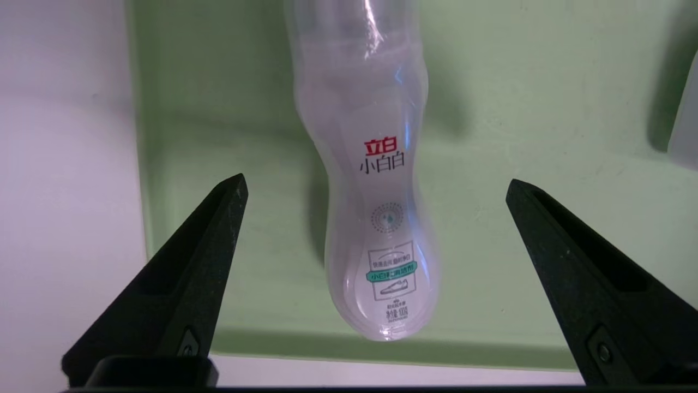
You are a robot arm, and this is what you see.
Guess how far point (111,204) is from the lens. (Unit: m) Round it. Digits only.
0.15
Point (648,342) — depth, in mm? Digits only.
64
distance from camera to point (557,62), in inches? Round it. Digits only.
5
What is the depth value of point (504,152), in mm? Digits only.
154
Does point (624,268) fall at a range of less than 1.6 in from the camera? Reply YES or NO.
NO.
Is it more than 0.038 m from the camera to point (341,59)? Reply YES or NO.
YES.
